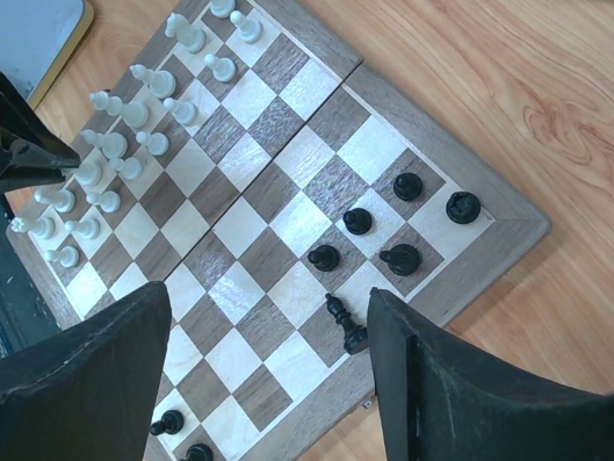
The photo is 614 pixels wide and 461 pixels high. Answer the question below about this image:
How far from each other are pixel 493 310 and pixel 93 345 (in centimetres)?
24.3

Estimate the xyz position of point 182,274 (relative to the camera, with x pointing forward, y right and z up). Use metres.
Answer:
(0.334, -0.084, -0.030)

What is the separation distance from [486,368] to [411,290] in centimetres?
20.0

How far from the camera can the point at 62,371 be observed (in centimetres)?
8.2

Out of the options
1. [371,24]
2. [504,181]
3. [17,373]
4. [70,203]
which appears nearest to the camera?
[17,373]

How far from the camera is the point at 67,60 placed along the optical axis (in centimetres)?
42.8

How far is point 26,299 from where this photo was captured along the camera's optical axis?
0.421 m

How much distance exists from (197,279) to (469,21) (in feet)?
0.772

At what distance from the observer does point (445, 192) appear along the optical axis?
0.914 ft

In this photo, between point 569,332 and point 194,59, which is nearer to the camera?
point 569,332

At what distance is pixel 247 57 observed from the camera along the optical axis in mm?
332

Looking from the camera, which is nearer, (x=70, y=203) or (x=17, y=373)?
(x=17, y=373)

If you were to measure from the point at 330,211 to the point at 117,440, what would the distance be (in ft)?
0.711

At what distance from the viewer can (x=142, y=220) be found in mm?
351

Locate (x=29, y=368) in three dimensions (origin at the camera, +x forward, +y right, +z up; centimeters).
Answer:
(8.4, -4.8, -2.4)

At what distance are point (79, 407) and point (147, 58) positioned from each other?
334 mm

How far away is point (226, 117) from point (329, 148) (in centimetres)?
7.7

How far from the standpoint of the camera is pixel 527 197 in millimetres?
265

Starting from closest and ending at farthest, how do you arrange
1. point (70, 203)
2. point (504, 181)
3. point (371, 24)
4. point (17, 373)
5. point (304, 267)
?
1. point (17, 373)
2. point (504, 181)
3. point (304, 267)
4. point (371, 24)
5. point (70, 203)

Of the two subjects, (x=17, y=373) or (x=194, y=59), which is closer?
(x=17, y=373)

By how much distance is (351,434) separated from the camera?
1.012ft

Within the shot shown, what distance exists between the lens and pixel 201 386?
32.1 cm

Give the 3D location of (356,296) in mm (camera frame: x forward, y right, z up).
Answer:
(291, 29, -38)
